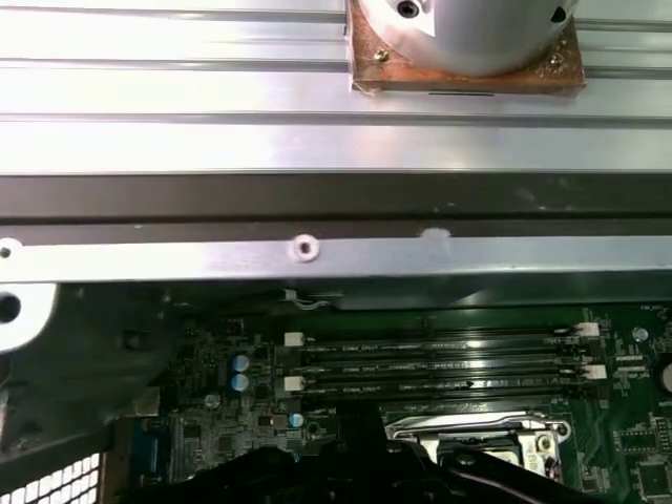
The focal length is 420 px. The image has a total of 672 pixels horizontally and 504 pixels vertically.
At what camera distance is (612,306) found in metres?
0.23

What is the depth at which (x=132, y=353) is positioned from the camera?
134mm

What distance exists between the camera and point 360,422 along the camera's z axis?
0.417ft

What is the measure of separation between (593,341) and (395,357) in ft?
0.32

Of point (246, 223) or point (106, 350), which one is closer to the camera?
point (246, 223)

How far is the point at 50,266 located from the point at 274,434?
0.16 m

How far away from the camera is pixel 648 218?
0.252ft

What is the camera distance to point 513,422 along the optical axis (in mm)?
207

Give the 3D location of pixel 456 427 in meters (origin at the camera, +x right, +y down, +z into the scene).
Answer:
(0.061, 0.085, 0.206)

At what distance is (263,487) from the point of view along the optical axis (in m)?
0.10

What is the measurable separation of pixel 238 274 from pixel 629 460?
0.24 m

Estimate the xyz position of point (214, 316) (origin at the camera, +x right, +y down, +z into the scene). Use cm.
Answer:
(-6.1, 3.1, 21.2)

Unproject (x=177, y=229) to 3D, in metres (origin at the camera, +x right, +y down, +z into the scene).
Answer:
(-0.027, -0.005, 0.072)

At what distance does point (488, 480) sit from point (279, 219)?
8.3cm

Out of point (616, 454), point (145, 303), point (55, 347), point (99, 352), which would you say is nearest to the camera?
point (55, 347)

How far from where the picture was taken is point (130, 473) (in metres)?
0.18

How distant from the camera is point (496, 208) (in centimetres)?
7.4

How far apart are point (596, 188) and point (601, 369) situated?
16.3cm

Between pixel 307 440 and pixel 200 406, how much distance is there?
55 mm

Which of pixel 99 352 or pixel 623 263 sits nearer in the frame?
pixel 623 263

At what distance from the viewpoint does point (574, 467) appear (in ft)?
0.68

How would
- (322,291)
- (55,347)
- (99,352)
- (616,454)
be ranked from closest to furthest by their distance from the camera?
1. (55,347)
2. (99,352)
3. (322,291)
4. (616,454)
